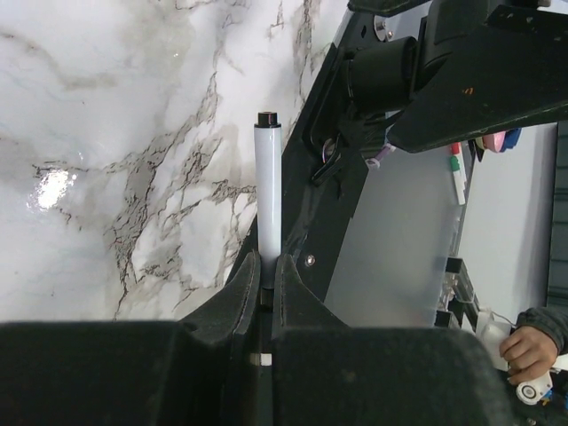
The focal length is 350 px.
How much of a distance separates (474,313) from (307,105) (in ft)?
2.417

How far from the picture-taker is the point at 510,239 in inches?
79.07

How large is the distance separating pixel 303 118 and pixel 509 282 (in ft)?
6.828

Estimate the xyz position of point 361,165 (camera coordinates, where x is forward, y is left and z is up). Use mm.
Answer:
(376, -81, 56)

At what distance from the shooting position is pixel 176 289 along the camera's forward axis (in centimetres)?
20.5

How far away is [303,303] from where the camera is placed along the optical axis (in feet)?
0.295

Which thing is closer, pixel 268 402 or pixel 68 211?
pixel 268 402

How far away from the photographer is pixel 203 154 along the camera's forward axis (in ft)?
0.706

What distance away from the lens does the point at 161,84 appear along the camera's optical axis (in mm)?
190

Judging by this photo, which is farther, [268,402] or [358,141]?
[358,141]

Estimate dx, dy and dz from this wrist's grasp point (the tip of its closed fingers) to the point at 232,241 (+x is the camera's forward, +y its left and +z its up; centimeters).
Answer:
(8.9, 3.0, 0.2)

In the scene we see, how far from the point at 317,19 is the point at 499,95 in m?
0.225

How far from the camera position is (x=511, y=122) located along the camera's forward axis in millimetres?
124

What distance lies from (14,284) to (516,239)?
235.1 cm

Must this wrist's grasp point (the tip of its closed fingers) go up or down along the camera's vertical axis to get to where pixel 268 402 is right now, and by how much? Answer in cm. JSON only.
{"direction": "down", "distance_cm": 1.7}

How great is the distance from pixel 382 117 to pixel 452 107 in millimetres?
268

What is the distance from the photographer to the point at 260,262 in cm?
13.0

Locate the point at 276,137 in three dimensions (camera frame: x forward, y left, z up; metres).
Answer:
(0.124, 0.004, 0.029)

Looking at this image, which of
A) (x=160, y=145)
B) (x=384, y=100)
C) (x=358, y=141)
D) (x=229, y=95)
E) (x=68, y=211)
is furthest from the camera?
(x=358, y=141)

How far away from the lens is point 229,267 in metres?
0.237

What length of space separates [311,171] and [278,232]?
174 millimetres

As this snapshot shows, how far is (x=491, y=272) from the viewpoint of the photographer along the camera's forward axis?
1982mm

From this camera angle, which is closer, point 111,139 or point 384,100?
point 111,139

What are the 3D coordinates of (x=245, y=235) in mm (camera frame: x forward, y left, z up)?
(247, 29, -13)

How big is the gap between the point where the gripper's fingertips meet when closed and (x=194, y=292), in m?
0.088

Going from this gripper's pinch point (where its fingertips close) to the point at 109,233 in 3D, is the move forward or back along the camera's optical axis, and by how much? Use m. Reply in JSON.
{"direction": "forward", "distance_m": 0.023}

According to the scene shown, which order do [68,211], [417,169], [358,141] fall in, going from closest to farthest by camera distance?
1. [68,211]
2. [358,141]
3. [417,169]
